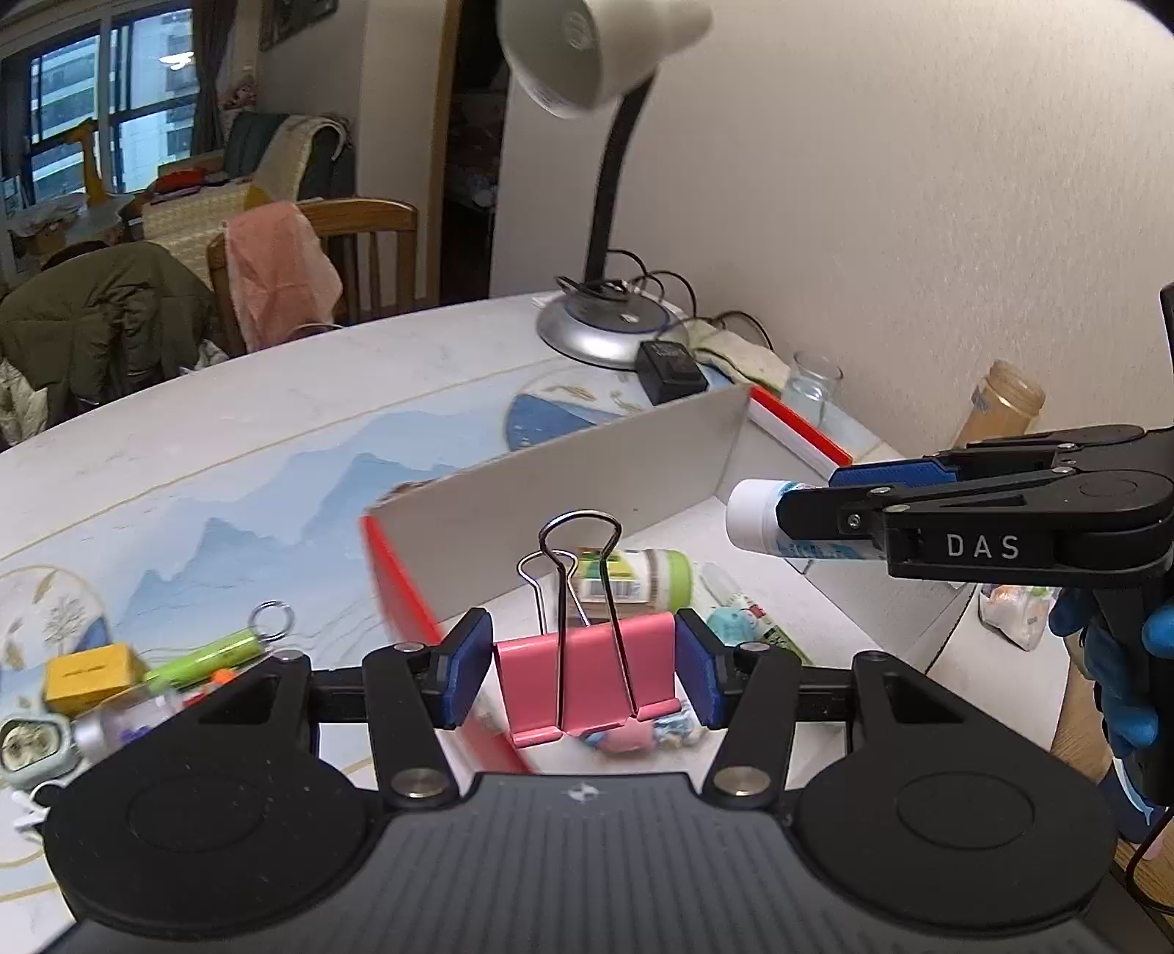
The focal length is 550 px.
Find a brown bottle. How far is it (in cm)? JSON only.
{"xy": [1001, 412], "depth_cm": 34.4}
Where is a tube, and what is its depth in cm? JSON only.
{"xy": [755, 514], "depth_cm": 18.7}
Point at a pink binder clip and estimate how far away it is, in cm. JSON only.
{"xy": [588, 676], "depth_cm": 13.7}
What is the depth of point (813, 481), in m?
0.358
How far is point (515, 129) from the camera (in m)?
0.952
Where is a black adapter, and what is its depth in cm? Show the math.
Position in the image: (667, 371)
Edge pixels: (639, 382), (693, 357)
Apparent span = √((693 - 639)² + (382 - 357)²) = 60 px
Physical span ≈ 6.1 cm
Depth = focal length × physical span / apparent span = 550 × 6.1 / 60 = 55.9 cm
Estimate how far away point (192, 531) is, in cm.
34.0
